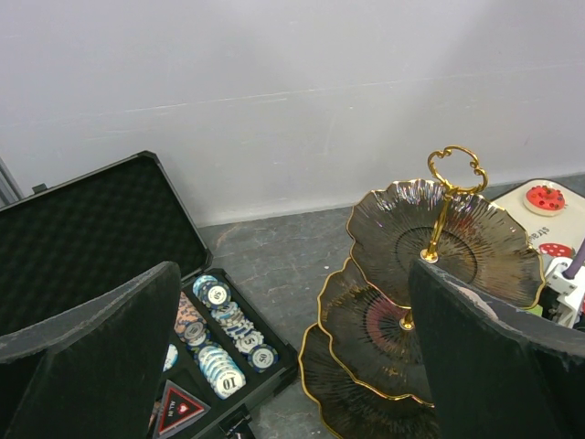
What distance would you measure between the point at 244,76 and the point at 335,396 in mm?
486

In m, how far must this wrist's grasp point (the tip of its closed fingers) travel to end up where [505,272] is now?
0.271

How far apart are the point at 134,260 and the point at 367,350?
0.376 m

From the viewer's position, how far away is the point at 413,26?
0.614m

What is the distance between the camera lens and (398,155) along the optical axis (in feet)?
2.517

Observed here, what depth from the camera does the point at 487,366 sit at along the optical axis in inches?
3.41

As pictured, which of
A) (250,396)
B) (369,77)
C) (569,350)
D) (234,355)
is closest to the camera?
(569,350)

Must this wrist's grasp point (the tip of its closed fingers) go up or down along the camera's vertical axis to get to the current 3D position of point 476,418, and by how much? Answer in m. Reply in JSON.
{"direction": "down", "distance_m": 0.028}

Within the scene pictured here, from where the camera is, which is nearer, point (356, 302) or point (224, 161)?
point (356, 302)

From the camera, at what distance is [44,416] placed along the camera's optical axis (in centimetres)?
6.9

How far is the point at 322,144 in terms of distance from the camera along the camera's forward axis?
0.730m

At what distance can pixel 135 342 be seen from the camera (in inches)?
4.24

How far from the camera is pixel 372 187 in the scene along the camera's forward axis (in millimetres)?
809

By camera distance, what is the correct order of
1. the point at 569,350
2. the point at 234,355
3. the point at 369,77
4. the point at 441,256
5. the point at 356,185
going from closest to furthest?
the point at 569,350, the point at 441,256, the point at 234,355, the point at 369,77, the point at 356,185

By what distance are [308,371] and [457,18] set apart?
0.575 meters

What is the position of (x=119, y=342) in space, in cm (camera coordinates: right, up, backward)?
(-4.3, -3.0, -9.8)

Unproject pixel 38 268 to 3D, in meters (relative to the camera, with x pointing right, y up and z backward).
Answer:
(-0.353, -0.068, -0.551)

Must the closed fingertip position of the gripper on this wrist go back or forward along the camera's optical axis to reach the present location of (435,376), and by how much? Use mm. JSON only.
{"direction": "back", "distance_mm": 30}

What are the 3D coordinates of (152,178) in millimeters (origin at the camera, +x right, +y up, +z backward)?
(-221, 64, -625)

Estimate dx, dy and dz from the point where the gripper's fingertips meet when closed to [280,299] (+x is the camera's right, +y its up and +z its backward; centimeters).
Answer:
(-1.9, -10.8, -47.9)

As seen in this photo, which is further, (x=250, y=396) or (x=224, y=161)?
(x=224, y=161)

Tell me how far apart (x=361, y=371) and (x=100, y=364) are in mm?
337

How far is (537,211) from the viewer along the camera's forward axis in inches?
28.74

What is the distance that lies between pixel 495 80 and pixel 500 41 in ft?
0.225

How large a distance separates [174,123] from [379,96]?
1.162 feet

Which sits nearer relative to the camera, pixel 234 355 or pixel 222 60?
pixel 234 355

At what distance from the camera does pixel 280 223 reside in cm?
76.3
